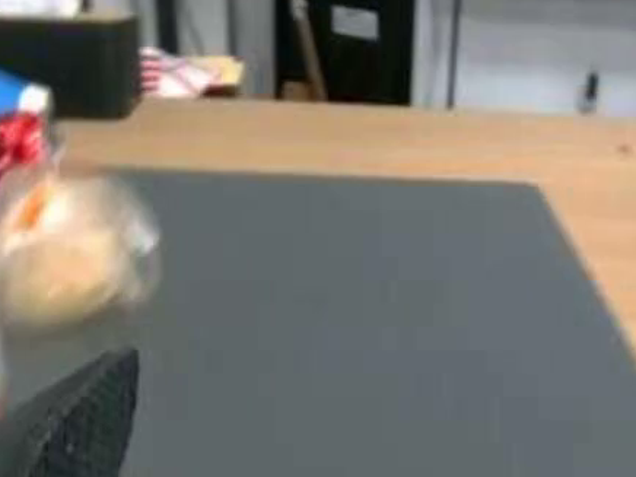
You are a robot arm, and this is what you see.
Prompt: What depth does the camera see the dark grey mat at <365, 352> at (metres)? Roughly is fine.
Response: Approximately 0.39 metres

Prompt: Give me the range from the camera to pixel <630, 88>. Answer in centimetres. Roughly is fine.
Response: Approximately 297 centimetres

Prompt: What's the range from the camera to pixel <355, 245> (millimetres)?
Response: Approximately 511 millimetres

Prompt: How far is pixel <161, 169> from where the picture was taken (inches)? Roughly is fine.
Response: Approximately 25 inches

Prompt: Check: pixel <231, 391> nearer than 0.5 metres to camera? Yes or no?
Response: Yes

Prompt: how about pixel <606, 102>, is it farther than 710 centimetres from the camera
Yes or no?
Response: No

